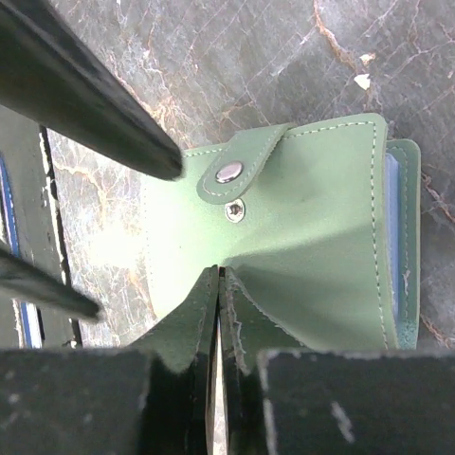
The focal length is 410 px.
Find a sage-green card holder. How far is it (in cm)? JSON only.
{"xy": [288, 208], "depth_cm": 13.1}
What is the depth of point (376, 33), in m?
0.14
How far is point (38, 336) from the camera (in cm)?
29.4
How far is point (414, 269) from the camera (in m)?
0.13
